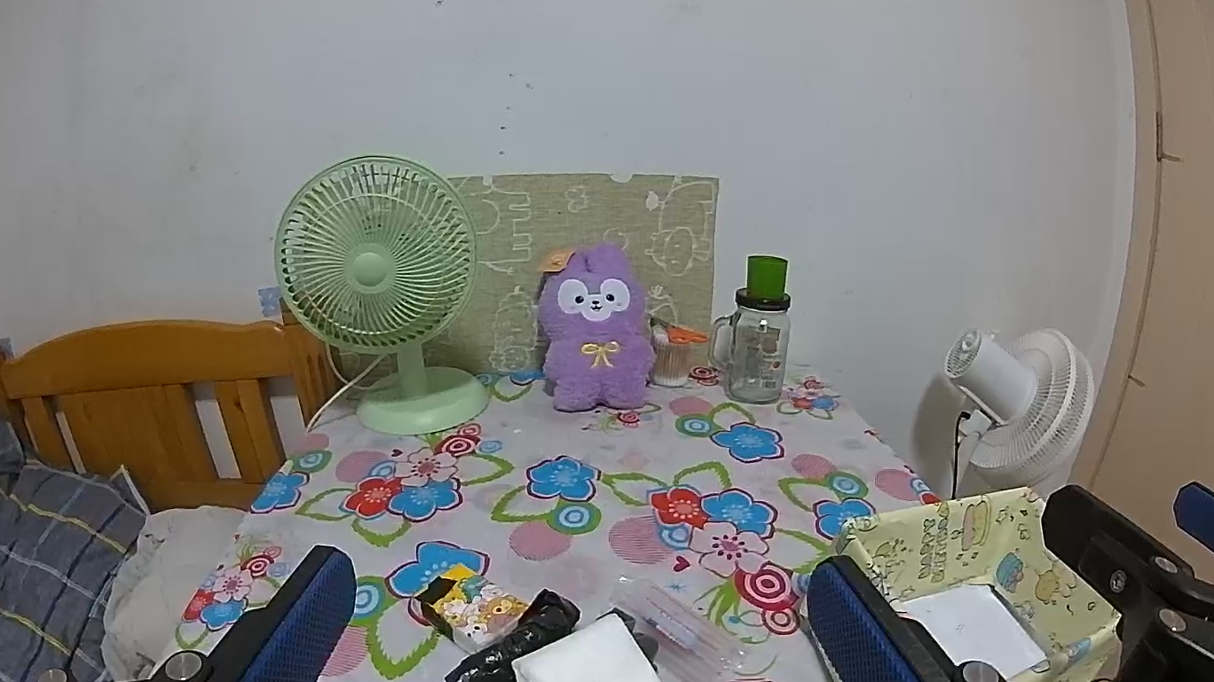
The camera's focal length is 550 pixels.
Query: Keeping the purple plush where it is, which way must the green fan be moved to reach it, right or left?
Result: Right.
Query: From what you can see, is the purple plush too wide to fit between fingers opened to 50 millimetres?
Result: Yep.
